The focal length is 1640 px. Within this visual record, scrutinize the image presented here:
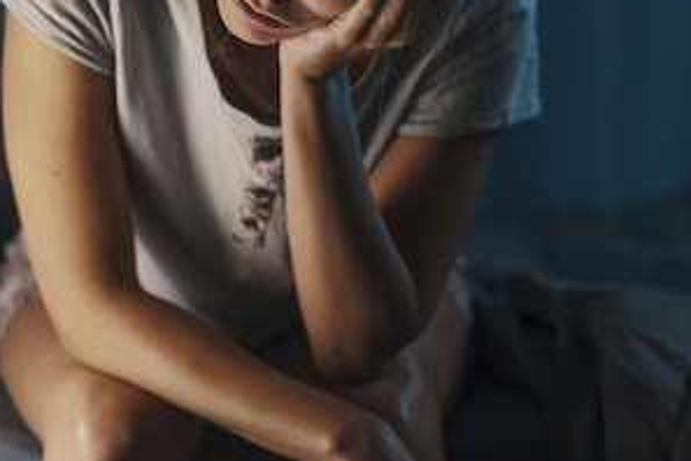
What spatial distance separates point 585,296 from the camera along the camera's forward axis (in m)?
1.55

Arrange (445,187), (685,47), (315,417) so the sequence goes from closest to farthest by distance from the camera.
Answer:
(315,417), (445,187), (685,47)

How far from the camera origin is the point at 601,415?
1.39 meters

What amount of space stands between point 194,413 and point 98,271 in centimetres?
13

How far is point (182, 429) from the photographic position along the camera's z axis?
1.29 m

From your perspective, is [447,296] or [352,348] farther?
[447,296]

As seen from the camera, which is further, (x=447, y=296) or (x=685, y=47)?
(x=685, y=47)

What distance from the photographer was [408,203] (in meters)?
1.40

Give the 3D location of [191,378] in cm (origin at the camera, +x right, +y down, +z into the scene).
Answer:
(-11, 11, 121)

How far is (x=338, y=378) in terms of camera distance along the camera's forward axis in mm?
1316

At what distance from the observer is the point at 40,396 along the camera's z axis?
52.0 inches

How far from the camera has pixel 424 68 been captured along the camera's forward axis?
4.62ft

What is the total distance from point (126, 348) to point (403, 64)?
36 centimetres

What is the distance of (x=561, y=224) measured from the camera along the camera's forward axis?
2.50 meters

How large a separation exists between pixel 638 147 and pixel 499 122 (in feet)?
7.03

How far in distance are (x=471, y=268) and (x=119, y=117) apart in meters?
0.75

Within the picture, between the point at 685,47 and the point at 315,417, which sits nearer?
the point at 315,417

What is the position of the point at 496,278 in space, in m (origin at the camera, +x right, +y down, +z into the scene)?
(0.18, 0.06, 1.93)

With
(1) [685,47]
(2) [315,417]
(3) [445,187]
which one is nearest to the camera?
(2) [315,417]

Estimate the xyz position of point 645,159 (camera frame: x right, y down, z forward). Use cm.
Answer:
(64, -15, 350)

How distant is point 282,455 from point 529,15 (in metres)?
0.45

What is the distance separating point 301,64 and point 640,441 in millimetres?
431

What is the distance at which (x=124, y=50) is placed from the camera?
1337 millimetres
